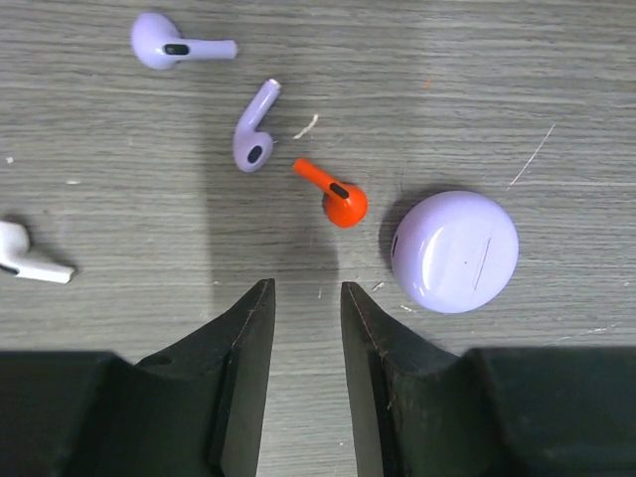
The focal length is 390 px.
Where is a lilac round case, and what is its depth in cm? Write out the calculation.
Location: (455, 242)
Edge pixels: (392, 251), (518, 251)
Size in pixels = 518 - 392 = 126 px
Actual size ≈ 4.7 cm
Distance = focal length * actual size / size in pixels = 390 * 4.7 / 126 = 14.5 cm
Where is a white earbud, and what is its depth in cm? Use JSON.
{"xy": [16, 262], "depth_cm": 13.8}
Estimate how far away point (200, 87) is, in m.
0.137
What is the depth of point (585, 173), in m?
0.162
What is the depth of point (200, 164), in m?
0.145
